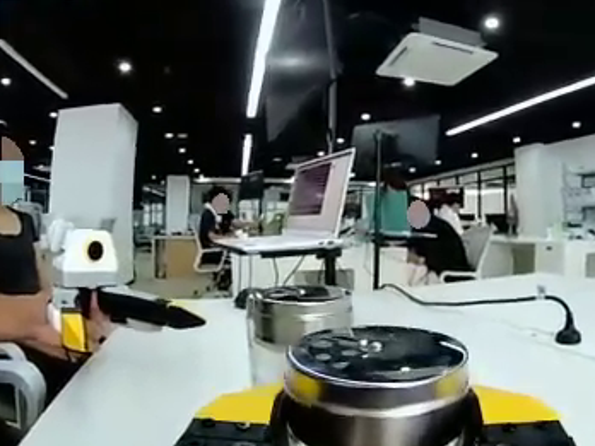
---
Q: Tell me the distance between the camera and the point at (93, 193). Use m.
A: 4.30 m from the camera.
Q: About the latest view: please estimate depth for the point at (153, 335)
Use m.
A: 0.49 m, roughly.
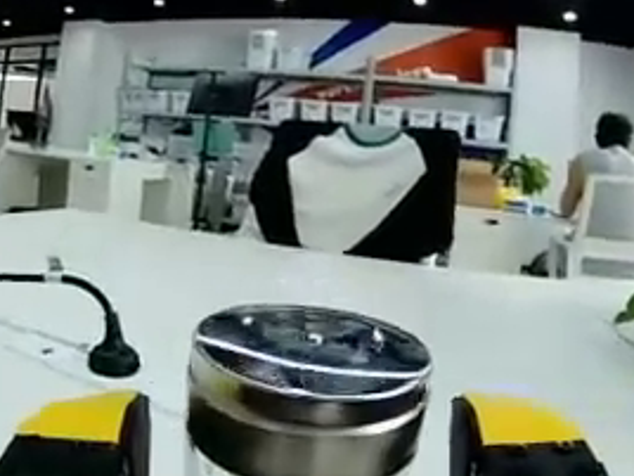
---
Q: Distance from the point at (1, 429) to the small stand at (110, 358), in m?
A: I'd say 0.10 m.
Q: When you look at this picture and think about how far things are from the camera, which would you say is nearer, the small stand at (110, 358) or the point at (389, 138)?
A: That's the small stand at (110, 358).
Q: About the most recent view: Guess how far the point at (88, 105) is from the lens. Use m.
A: Somewhere near 4.93 m.
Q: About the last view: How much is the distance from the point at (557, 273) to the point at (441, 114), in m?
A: About 2.73 m.
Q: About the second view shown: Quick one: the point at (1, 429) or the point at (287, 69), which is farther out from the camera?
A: The point at (287, 69) is the more distant one.
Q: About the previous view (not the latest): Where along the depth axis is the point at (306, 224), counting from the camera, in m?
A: Depth: 1.04 m.
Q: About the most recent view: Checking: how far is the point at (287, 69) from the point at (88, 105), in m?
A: I get 2.23 m.
